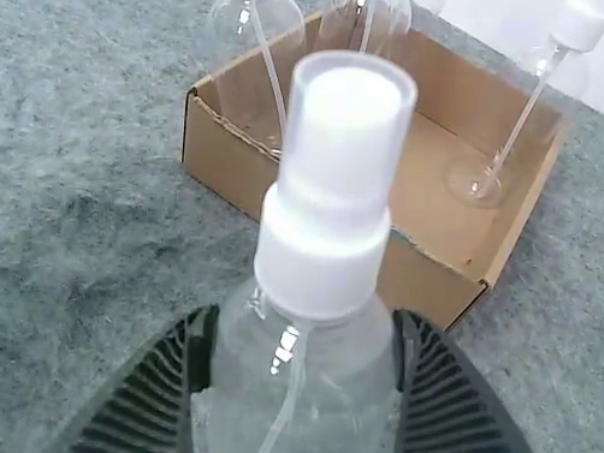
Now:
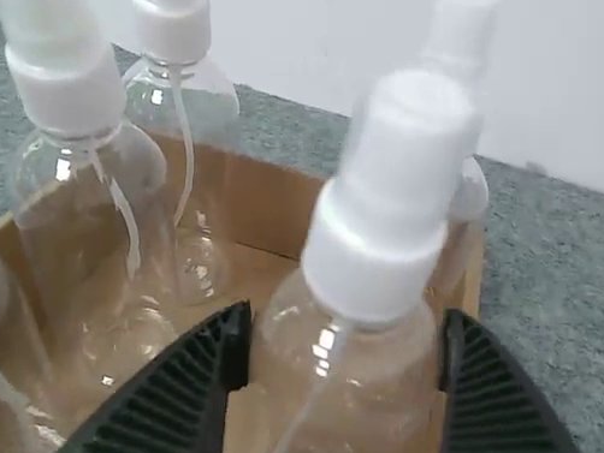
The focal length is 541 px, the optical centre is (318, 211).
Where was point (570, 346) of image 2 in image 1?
[601, 229]
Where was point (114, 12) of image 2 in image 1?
out of view
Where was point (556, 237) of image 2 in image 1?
out of view
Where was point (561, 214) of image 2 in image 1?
out of view
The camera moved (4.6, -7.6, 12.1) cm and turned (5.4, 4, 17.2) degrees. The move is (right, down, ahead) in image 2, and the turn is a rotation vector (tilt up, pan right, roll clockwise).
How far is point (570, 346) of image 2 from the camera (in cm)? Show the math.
Match in image 1: (601, 229)
Lens distortion: small
Corrected for the turn = (601, 229) rotated by (-5.4, -4, -17.2) degrees = (556, 202)
Parallax in y = 202 - 346 = -144 px
Pixels from centre = 202 - 211 = -9 px
Depth = (focal length · move down - pixels from centre · move ahead) / parallax = (541 · (-7.6) - (-9) · 12.1) / (-144) = (-4111.6 - (-108.9)) / (-144) = -4002.7 / (-144) = 27.8 cm
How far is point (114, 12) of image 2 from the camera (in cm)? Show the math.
Match in image 1: out of view, so can't triangulate
Depth ≈ 43.6 cm
